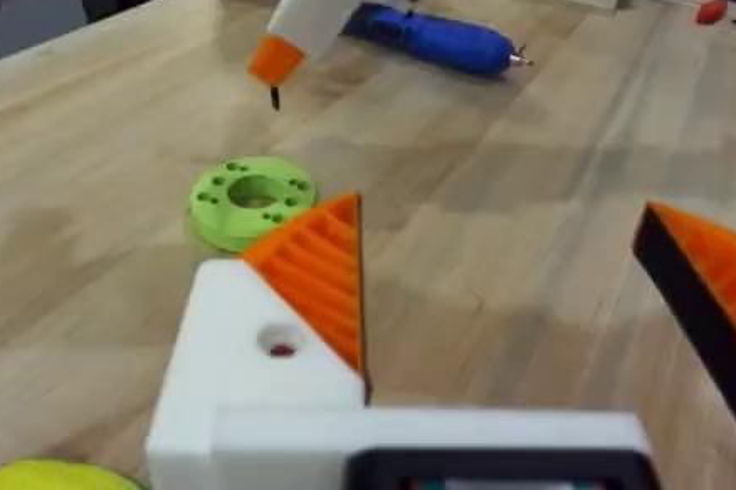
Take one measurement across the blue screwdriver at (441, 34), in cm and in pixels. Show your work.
Physical span ≈ 4.4 cm
Opposite edges: (433, 61), (446, 19)
Span in the image = √((446 − 433)² + (61 − 19)²) = 44 px
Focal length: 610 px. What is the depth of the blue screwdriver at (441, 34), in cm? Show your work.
Distance = focal length × physical span ÷ span in the image = 610 × 4.4 ÷ 44 = 61.0 cm
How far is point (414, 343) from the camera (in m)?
0.359
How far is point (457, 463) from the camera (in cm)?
8.3
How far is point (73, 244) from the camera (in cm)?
41.0
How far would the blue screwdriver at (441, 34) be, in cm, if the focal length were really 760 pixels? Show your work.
Distance = focal length × physical span ÷ span in the image = 760 × 4.4 ÷ 44 = 76.0 cm
